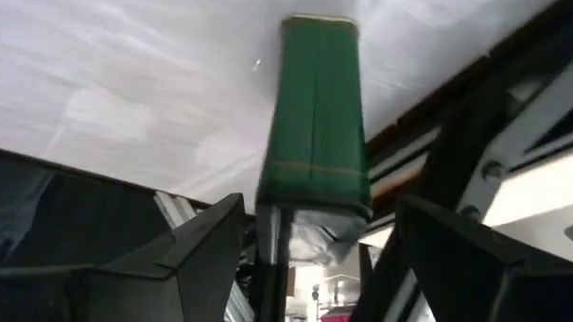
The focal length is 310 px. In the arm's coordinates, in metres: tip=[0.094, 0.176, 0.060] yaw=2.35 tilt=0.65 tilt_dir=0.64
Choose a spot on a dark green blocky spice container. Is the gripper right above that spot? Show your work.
Dark green blocky spice container: pixel (313, 198)
Going straight down, the gripper lands at: (323, 204)
Error right in the image ≈ -0.004 m
Error up in the image ≈ 0.025 m
Image right, in the arm's axes = (cos(yaw), sin(yaw)) = (cos(2.35), sin(2.35)) = (-0.703, 0.711)
Image up, in the arm's axes = (-sin(yaw), cos(yaw)) = (-0.711, -0.703)
Move = error right × image right + error up × image up = -0.004 × (-0.703, 0.711) + 0.025 × (-0.711, -0.703) = (-0.015, -0.020) m
Target = tip + move = (0.094, 0.176) + (-0.015, -0.020) = (0.079, 0.156) m
Distance to move = √((-0.015)² + (-0.020)²) = 0.025 m
Lined up (within 0.02 m)? 0.025 ≥ 0.02, so no
